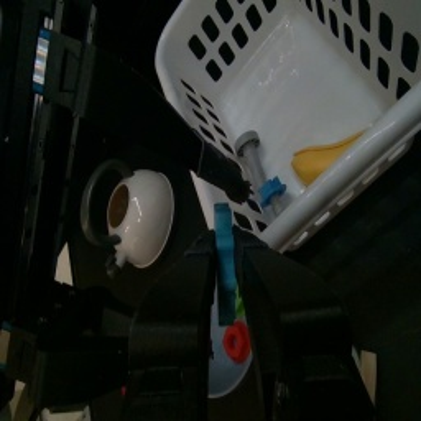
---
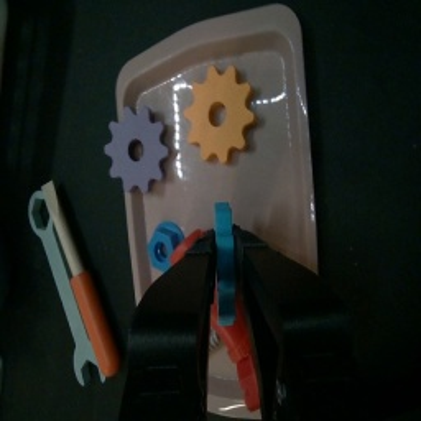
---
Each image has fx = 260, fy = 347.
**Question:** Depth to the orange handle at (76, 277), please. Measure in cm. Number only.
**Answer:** 24.4

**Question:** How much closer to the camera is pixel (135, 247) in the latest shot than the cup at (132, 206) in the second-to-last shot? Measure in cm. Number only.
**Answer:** 21.0

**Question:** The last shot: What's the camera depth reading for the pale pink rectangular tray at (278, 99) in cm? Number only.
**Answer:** 16.9

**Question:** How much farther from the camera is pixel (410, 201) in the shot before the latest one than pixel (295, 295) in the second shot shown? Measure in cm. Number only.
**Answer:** 16.8

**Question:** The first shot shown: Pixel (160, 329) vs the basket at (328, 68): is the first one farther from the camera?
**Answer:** no

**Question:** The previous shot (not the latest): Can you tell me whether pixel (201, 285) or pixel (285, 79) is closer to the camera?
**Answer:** pixel (201, 285)

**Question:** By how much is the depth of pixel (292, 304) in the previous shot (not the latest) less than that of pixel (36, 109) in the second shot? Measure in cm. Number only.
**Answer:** 19.9

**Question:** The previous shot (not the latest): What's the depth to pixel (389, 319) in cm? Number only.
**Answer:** 23.4

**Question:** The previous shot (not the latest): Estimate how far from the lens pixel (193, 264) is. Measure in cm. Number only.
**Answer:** 10.3

